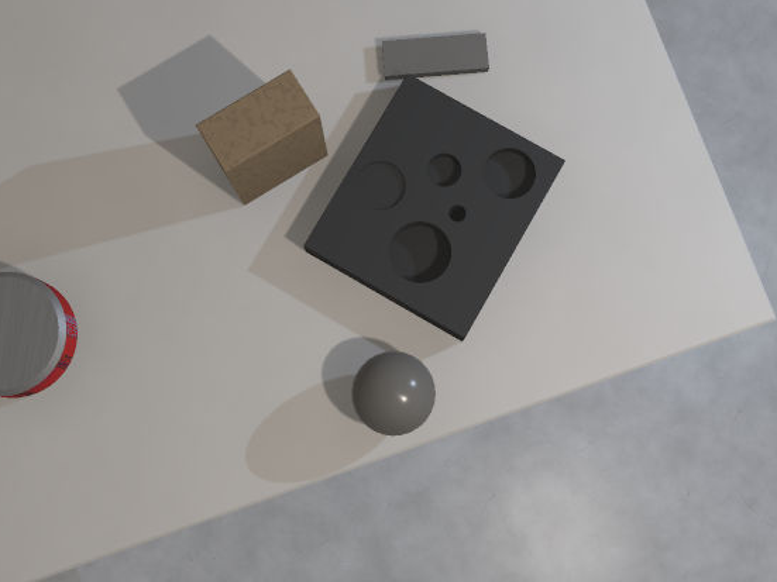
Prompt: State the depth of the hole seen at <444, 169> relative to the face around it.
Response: 0.01 m

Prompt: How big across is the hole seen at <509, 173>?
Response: 0.04 m

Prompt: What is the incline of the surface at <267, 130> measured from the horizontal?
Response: 0 deg

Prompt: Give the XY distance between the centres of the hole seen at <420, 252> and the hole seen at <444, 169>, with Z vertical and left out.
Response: 0.06 m

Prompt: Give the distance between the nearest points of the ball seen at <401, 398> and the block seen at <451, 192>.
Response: 0.03 m

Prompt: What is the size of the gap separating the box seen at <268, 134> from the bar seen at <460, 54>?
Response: 0.07 m

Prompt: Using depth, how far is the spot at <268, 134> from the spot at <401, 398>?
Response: 0.19 m

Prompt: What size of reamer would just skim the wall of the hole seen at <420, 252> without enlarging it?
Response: 0.04 m

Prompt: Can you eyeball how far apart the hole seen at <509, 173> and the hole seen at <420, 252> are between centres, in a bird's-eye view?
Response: 0.08 m

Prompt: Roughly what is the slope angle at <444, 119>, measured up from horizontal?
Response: 0 deg

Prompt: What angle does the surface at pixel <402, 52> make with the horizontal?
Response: 0 deg

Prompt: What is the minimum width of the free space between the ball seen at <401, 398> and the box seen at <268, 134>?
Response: 0.14 m

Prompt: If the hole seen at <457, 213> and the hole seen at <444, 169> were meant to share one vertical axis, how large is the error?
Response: 0.03 m

